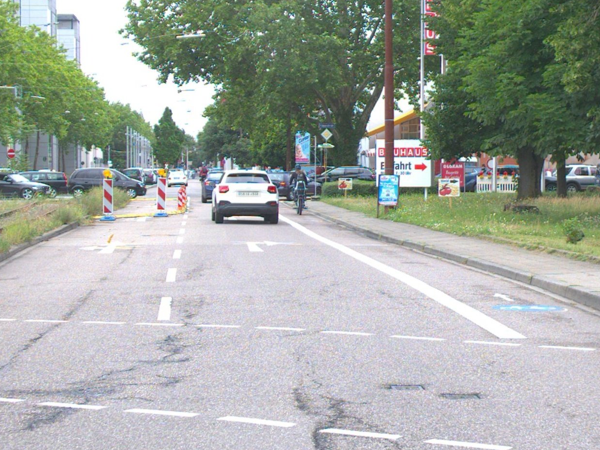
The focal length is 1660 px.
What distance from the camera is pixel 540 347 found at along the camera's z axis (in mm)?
13260

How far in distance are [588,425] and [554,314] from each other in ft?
21.4

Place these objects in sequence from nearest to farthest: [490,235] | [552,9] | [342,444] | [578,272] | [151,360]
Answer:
[342,444] < [151,360] < [578,272] < [490,235] < [552,9]

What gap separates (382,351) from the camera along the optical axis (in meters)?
13.0

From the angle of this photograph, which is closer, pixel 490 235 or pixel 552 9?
pixel 490 235

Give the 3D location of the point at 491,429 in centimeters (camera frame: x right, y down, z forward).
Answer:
(108, 115, 932)

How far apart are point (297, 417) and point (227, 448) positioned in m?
1.07

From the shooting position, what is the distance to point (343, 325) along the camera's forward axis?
1478 cm

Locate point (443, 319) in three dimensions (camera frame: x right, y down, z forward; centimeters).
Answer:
(134, 87, 1543)

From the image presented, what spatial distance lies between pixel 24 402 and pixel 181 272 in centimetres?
1110

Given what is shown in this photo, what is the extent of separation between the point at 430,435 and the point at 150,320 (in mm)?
6603

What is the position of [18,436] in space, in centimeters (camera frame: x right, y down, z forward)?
(-153, 114, 910)

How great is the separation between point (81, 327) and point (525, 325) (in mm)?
4003

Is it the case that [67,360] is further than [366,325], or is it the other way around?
[366,325]

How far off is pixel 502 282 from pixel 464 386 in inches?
346

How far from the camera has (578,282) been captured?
63.2 feet

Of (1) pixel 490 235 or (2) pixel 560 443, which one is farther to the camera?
(1) pixel 490 235

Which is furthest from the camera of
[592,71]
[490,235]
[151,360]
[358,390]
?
[592,71]

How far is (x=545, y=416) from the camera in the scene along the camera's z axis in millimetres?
9790

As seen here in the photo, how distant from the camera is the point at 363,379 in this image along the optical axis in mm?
11466

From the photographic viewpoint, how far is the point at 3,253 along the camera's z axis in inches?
1027

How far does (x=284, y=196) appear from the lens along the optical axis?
150 ft

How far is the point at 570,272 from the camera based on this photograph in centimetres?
2032
